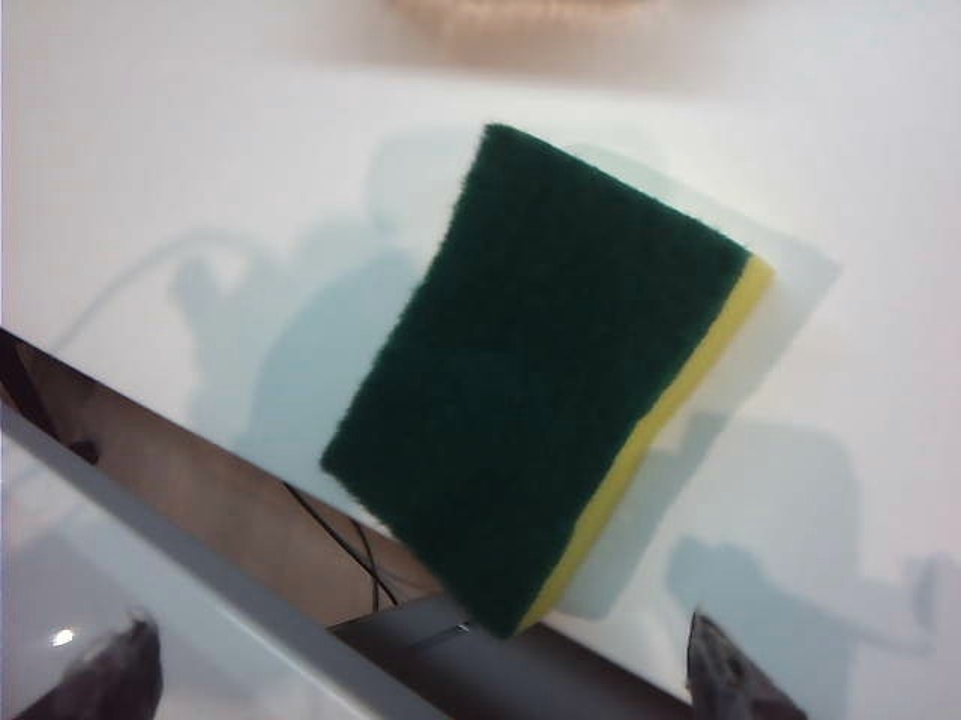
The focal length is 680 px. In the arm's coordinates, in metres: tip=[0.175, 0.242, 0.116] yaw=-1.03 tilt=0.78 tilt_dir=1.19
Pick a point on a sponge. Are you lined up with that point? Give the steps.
Sponge: pixel (575, 303)
Going straight down, the gripper lands at: (638, 523)
Error right in the image ≈ -0.006 m
Error up in the image ≈ 0.052 m
Image right, in the arm's axes = (cos(yaw), sin(yaw)) = (cos(-1.03), sin(-1.03)) = (0.515, -0.857)
Image up, in the arm's axes = (-sin(yaw), cos(yaw)) = (0.857, 0.515)
Move = error right × image right + error up × image up = -0.006 × (0.515, -0.857) + 0.052 × (0.857, 0.515) = (0.041, 0.032) m
Goal = tip + move = (0.175, 0.242) + (0.041, 0.032) = (0.216, 0.274) m
Length of the move = √(0.041² + 0.032²) = 0.052 m
Lined up (within 0.02 m)? 0.052 ≥ 0.02, so no
